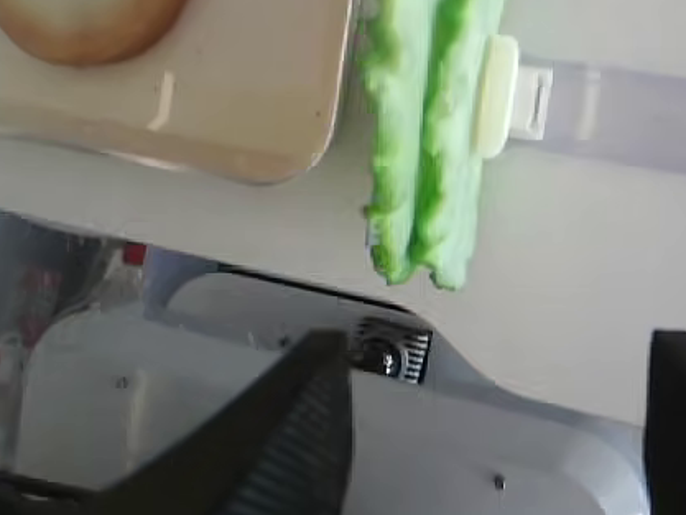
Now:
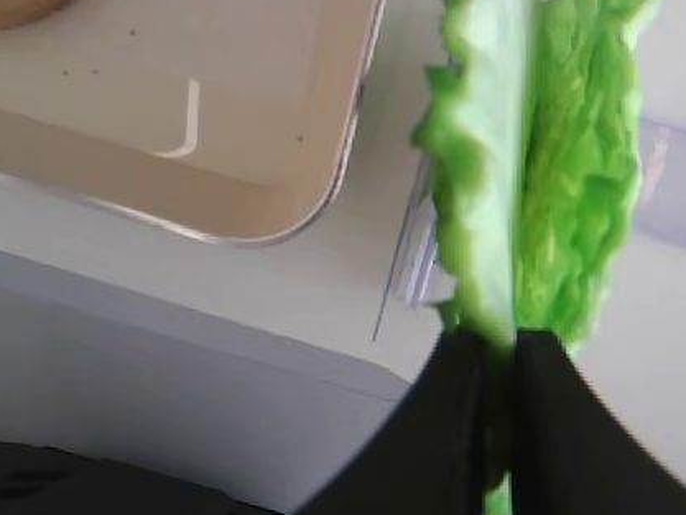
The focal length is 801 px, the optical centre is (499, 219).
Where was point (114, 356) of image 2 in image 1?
hidden
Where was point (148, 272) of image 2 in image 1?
[214, 237]
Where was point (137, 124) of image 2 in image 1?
[204, 121]
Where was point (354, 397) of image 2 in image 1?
[435, 453]
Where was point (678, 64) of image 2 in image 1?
[582, 16]
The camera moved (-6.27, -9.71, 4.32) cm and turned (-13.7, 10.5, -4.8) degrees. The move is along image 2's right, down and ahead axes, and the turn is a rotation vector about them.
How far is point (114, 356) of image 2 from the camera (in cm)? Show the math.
In image 1: hidden, so can't triangulate
Estimated depth ≈ 52.0 cm
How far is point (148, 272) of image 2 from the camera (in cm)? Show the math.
In image 1: (214, 237)
Lens distortion: small
With the camera's turn undone = (214, 237) rotated by (13.7, -10.5, 4.8) degrees = (31, 1)
Disparity in y = 1 − 272 = -271 px
Pixels from centre = 1 − 219 = -218 px
Depth = (focal length × move down − pixels from centre × move ahead) ÷ disparity = (801 × (-9.71) − (-218) × 4.32) ÷ (-271) = (-7777.71 − (-941.76)) ÷ (-271) = -6835.95 ÷ (-271) = 25.2 cm
